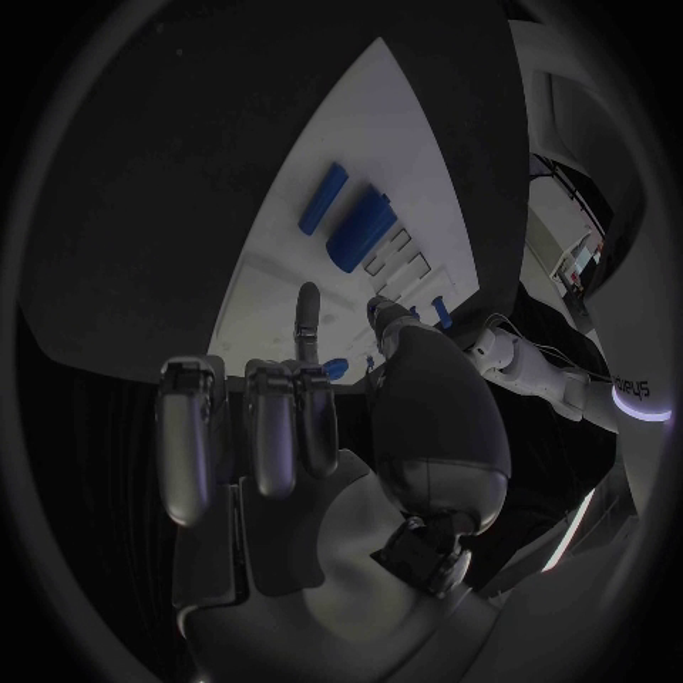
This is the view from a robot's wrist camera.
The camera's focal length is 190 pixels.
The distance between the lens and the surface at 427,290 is 27.1 cm.
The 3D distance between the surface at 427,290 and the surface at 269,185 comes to 24.4 cm.
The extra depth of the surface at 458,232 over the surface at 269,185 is 8.2 cm.
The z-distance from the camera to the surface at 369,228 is 14.1 cm.
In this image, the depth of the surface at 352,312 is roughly 25.8 cm.
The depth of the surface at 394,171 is 13.2 cm.
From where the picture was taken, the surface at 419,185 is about 14.5 cm away.
